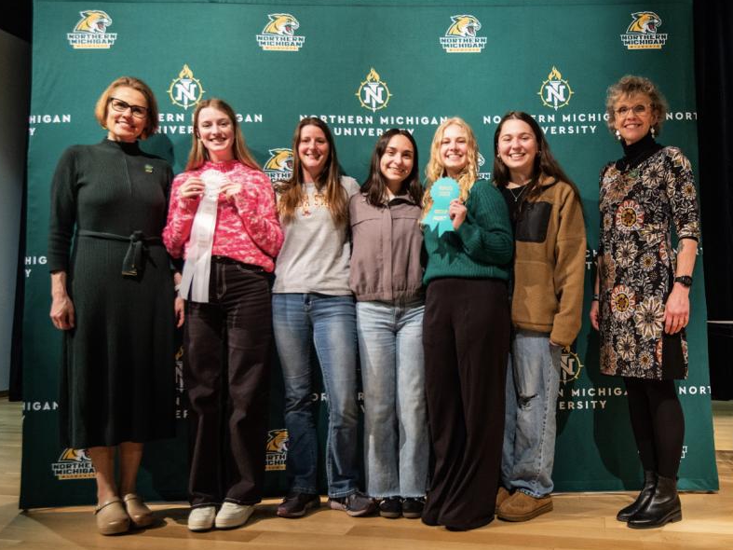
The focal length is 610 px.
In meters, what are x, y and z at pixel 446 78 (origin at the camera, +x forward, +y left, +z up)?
(3.16, -0.42, 1.02)

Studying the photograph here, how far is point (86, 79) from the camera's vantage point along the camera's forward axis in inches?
121

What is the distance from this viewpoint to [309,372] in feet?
8.97

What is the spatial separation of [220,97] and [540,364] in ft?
6.74

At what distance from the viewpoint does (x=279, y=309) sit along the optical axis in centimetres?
268

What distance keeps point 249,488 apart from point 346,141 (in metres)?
1.72

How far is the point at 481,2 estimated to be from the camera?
3174mm

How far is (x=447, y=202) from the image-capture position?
2433mm

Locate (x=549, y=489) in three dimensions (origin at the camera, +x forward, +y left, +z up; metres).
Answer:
(2.65, -0.80, -0.94)

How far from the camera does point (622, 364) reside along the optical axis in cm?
253

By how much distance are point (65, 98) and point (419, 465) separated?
2.48m

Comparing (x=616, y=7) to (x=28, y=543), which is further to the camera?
(x=616, y=7)

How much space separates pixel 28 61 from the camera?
636 centimetres

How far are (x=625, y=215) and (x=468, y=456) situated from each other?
1220mm

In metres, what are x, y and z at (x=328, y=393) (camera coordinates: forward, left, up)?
(2.72, 0.17, -0.53)

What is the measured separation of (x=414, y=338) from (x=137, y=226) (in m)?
1.27

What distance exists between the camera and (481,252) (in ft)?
8.05

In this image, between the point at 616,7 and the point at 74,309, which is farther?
the point at 616,7

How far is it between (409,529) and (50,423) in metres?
1.82

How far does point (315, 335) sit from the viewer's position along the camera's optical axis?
270 cm
